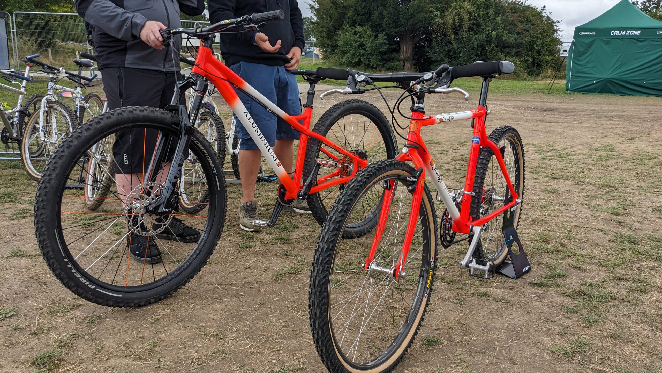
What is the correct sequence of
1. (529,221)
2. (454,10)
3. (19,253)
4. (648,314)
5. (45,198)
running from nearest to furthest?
(45,198)
(648,314)
(19,253)
(529,221)
(454,10)

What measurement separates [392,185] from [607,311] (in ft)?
4.84

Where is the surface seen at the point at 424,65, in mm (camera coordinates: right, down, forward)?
(6634, -8603, 34094)

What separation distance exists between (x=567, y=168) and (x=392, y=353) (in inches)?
180

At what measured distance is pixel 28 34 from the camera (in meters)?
16.4

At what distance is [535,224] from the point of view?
3834mm

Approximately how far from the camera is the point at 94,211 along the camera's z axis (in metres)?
3.94

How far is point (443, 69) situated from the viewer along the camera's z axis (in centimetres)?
214

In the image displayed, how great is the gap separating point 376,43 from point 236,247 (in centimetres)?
2963

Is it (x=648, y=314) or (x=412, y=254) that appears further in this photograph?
(x=412, y=254)

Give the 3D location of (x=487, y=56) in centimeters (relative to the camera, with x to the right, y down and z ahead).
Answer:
(1020, -851, 3133)

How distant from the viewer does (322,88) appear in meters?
17.1

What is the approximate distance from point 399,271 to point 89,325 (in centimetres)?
151

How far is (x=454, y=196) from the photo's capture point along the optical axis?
2650mm

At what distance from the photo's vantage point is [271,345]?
7.21ft

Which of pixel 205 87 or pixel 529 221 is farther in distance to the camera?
pixel 529 221

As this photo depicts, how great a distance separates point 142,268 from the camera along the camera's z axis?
290 centimetres

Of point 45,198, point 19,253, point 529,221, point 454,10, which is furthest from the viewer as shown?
point 454,10

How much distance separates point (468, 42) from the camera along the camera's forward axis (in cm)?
3103

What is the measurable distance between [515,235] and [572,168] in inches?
131

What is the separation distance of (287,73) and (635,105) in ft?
43.4

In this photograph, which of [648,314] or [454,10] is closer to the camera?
[648,314]

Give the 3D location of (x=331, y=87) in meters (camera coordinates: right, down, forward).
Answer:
(0.02, -3.37, 16.38)
